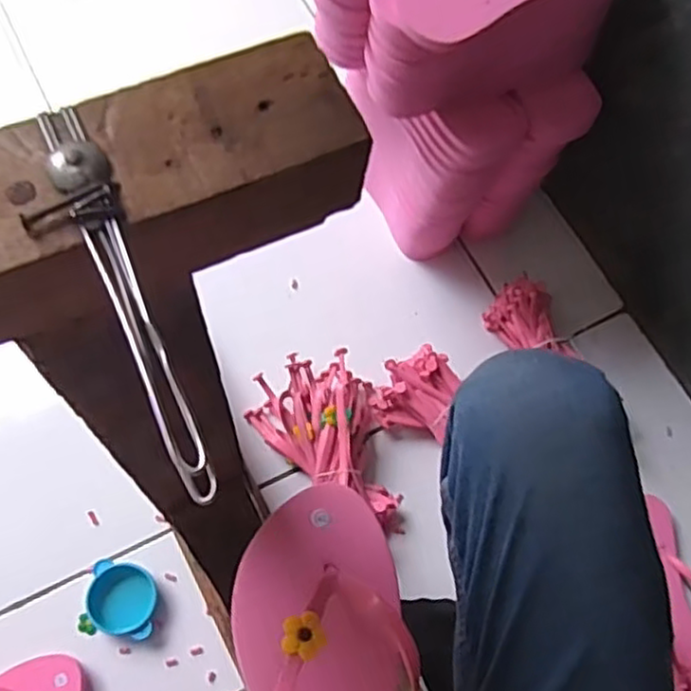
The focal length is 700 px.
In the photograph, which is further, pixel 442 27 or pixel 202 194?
pixel 442 27

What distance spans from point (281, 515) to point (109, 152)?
0.239 meters

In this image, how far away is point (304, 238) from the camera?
877mm

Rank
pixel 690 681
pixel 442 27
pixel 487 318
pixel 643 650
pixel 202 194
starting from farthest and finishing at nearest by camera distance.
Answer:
pixel 487 318, pixel 690 681, pixel 442 27, pixel 643 650, pixel 202 194

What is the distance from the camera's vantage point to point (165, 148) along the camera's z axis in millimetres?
248

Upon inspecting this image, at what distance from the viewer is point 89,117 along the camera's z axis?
0.828ft

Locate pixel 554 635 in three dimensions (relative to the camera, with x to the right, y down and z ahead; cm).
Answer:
(12.2, 17.0, 39.1)

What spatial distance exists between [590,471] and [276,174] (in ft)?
0.816

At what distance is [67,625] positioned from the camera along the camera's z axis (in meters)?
0.697

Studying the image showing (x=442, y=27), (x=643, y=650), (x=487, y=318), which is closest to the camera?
(x=643, y=650)

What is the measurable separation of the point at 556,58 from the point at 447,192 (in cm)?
15.5

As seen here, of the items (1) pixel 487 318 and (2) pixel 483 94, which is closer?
(2) pixel 483 94

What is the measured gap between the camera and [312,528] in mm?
411

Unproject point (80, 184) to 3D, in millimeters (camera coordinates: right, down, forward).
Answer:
(-86, -51, 236)

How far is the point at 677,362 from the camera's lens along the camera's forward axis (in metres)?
0.820

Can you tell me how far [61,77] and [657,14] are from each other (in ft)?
2.456

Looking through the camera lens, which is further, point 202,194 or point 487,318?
point 487,318

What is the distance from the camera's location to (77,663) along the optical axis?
665 millimetres

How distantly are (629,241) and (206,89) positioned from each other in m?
0.678

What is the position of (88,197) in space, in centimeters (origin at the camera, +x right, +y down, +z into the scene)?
(-8.3, -4.7, 23.3)

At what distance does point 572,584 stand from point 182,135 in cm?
31.0

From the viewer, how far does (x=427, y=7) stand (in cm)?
59.2

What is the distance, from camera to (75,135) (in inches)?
9.76
